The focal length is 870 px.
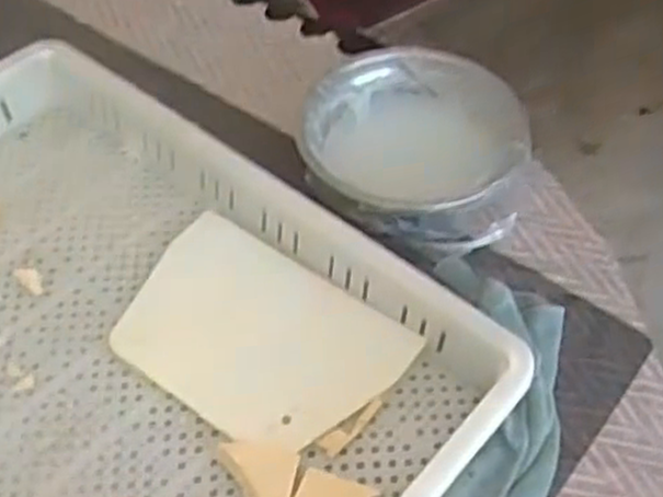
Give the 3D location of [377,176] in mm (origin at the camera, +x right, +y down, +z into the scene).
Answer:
(35, -55, 665)

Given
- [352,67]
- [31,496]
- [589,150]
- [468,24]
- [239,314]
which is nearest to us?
[31,496]

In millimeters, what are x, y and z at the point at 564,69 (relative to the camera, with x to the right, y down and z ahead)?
(527, -405, 1943)

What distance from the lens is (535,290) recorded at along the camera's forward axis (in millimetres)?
593

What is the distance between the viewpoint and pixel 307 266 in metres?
0.594

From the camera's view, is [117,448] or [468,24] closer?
[117,448]

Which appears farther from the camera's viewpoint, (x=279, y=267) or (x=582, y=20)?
(x=582, y=20)

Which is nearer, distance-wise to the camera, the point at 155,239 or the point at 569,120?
the point at 155,239

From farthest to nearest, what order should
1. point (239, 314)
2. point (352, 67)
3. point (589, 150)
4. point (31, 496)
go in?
point (589, 150) > point (352, 67) > point (239, 314) > point (31, 496)

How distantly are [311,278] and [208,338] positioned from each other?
0.079m

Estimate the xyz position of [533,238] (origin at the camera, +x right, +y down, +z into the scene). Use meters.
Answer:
(0.146, -0.008, 0.623)

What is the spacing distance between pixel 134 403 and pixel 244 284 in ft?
0.346

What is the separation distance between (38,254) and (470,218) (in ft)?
1.009

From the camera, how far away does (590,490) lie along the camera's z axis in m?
0.502

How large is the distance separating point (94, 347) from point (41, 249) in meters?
0.095

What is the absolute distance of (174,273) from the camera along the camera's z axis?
59.2 centimetres

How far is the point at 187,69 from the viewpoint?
74.9 cm

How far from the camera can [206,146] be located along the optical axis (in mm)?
632

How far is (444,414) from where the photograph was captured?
1.747 feet

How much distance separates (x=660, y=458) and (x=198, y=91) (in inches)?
18.12

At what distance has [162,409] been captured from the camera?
0.539m

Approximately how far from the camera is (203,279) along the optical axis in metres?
0.589

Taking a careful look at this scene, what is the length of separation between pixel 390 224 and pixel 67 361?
0.758 ft
